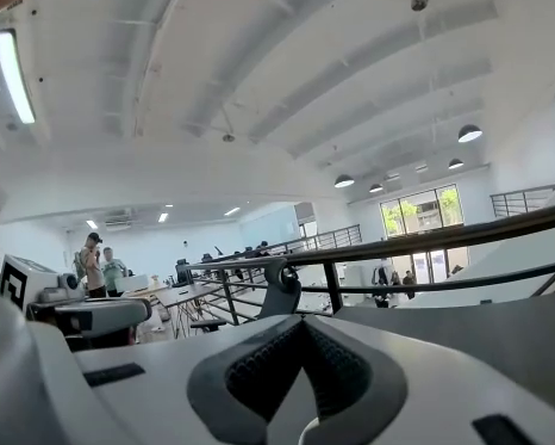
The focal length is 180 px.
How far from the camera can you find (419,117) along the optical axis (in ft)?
11.76

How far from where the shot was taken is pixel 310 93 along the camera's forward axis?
3.17 meters

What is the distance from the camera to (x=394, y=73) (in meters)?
2.50

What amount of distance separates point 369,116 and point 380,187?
3152 mm

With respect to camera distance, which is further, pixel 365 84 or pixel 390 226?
pixel 390 226

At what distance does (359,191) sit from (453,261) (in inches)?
214.48

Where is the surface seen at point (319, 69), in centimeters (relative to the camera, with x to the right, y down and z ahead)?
(65.8, -274.9, 263.4)

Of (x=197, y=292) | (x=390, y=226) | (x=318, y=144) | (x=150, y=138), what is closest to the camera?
(x=197, y=292)

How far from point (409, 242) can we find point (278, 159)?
5.06m

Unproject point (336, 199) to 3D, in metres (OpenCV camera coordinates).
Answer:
(2.225, -0.878, 6.577)

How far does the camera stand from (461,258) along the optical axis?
536.9 cm

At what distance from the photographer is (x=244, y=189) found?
4533 mm

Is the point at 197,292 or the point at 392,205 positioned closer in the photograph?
the point at 197,292

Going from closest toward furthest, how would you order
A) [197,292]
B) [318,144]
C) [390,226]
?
[197,292] → [318,144] → [390,226]

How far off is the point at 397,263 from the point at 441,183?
160.15 inches

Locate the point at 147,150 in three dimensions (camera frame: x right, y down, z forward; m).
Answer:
(-2.770, -1.487, 3.351)

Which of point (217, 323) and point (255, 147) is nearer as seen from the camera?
point (217, 323)

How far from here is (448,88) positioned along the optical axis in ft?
7.85

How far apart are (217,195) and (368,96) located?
161.56 inches

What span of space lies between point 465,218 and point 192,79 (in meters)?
8.93

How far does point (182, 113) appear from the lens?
10.028ft

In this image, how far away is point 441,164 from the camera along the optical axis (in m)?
4.85

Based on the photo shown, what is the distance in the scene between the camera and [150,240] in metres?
6.34
